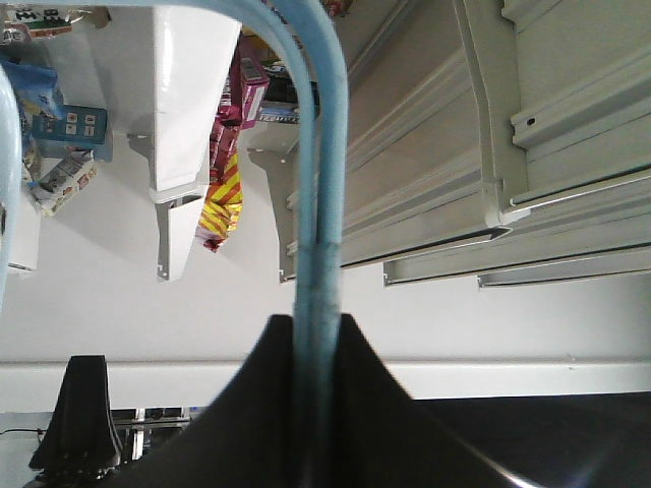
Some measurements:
From where this photo was taken, how far away is the spot at pixel [305, 147]?

11.1 cm

Guess how far the spot at pixel [201, 380] is from the lens.

132.6 cm

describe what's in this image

A sideways-looking view of white shelving with some colorful packaged goods at the upper left, mostly bare shelves at the right, and a light blue curved tube or band close to the camera.

Give me the difference in range between the spot at pixel [62, 466] and the point at [322, 183], the first being farther.

22.3 cm

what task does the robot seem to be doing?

Possibly picking or stocking shelf items, not certain

Estimate the true distance between the spot at pixel [406, 328] and the point at [322, 183].

146.5 cm

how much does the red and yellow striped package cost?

Can't tell the price from this photo.

